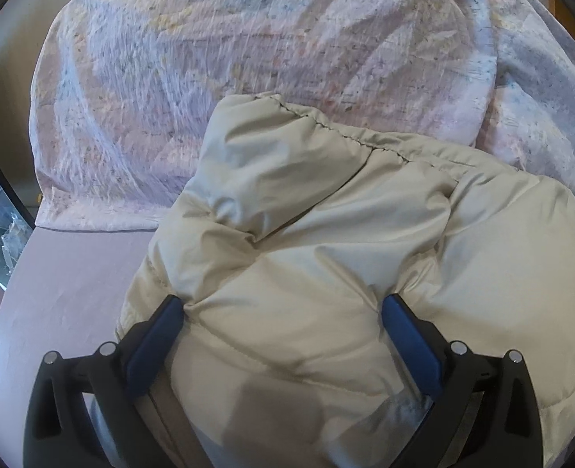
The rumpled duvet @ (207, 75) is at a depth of 134 mm.
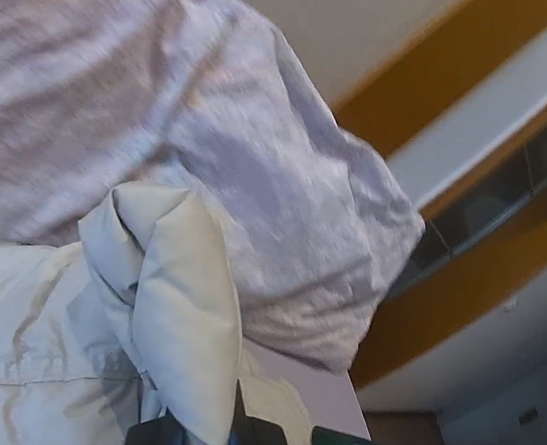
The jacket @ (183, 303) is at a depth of 97 mm.
